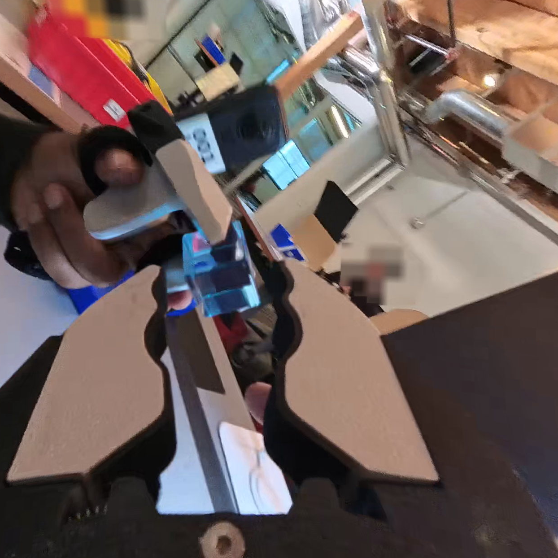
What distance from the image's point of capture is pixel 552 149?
3.154 meters

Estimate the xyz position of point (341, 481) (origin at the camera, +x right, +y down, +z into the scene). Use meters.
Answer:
(0.010, 0.036, 0.065)

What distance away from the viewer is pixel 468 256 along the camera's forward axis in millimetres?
4820

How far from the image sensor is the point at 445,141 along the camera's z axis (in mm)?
4723

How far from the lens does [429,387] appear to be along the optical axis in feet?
0.273

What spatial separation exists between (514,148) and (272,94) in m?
3.783

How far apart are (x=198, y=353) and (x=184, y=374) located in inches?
3.45

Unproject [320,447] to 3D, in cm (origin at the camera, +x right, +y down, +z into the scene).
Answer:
(0.6, 3.1, 6.7)

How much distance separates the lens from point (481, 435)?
0.074 metres

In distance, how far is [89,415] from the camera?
0.066m

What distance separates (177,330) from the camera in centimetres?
64.1

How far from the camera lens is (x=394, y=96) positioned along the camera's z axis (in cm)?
448.7

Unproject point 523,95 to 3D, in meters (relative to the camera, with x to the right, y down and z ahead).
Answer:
(2.460, -1.904, 4.322)

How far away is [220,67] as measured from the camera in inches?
119.51
